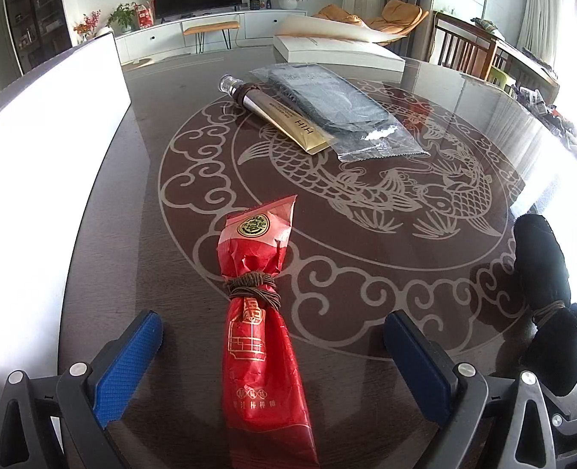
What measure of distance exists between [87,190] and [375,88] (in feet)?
1.082

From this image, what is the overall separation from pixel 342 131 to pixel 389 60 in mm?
290

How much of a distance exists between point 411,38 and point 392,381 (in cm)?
280.3

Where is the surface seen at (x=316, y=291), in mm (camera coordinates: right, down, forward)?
(14, 27, 122)

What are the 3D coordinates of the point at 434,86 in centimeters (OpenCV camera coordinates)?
(24.8, -24.7, 33.9)

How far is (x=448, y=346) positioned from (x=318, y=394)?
0.231 ft

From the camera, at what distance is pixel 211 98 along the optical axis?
242 mm

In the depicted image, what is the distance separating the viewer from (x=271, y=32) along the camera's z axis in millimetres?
2028

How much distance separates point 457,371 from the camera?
0.062 meters

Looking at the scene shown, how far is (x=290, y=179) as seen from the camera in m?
0.167

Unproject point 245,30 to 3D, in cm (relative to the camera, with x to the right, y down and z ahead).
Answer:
(-38.4, -198.0, 195.0)

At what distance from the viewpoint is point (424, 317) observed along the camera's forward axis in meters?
0.116

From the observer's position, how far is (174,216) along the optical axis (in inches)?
5.68

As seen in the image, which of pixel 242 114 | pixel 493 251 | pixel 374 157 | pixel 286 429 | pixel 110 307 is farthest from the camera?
pixel 242 114

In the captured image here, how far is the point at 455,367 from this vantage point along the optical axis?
2.52 inches

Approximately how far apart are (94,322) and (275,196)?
0.127 meters

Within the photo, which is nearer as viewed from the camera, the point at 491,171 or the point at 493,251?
the point at 493,251

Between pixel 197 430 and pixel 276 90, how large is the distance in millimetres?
293

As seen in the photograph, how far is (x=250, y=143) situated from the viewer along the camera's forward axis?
19.0cm

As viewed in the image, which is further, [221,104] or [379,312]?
[221,104]

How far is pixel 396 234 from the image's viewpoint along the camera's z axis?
14.6 centimetres

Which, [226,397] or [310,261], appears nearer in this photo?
[226,397]

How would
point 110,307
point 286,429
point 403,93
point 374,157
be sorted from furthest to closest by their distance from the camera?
point 403,93, point 374,157, point 110,307, point 286,429
